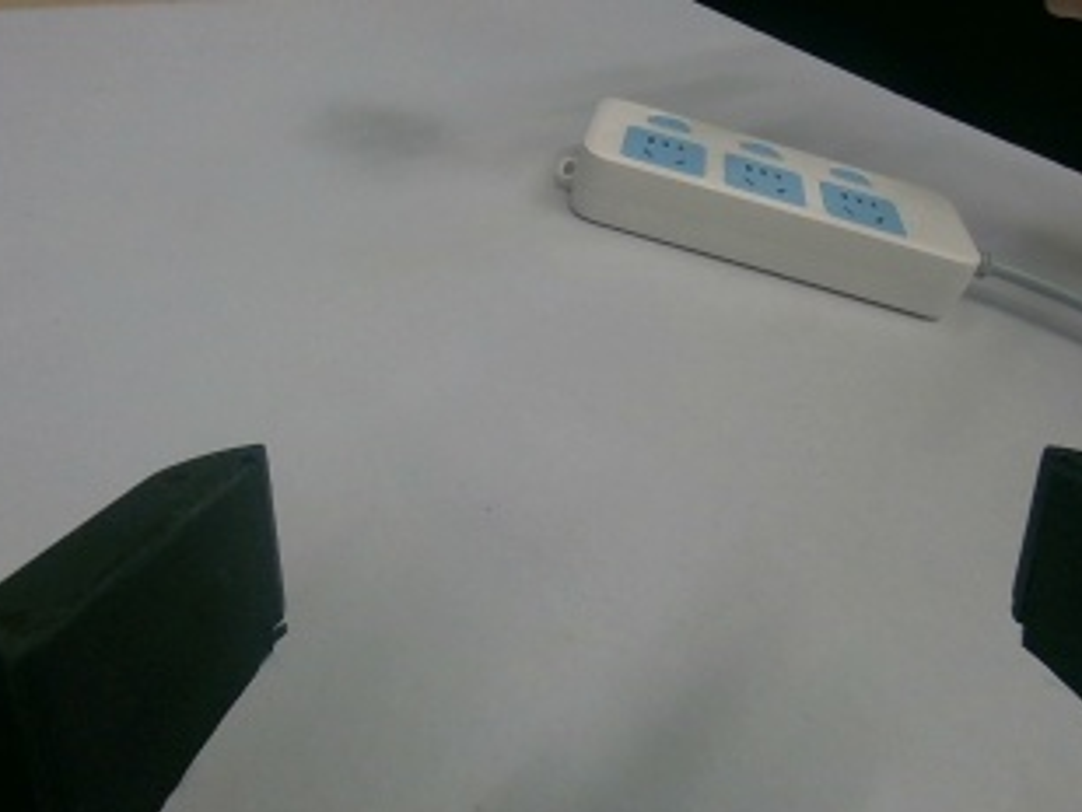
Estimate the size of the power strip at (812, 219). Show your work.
Real size ≈ 16.5 cm
Edges: (579, 151), (979, 268)
Size in pixels = √((979 − 579)² + (268 − 151)²) = 417 px
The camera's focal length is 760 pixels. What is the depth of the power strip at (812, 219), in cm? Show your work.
Distance from the camera = focal length × real size ÷ size in pixels = 760 × 16.5 ÷ 417 = 30.1 cm
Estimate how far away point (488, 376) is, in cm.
23.1
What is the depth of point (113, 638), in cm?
6.1
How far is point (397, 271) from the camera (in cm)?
26.0
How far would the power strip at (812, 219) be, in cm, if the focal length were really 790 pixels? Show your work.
Distance from the camera = focal length × real size ÷ size in pixels = 790 × 16.5 ÷ 417 = 31.3 cm
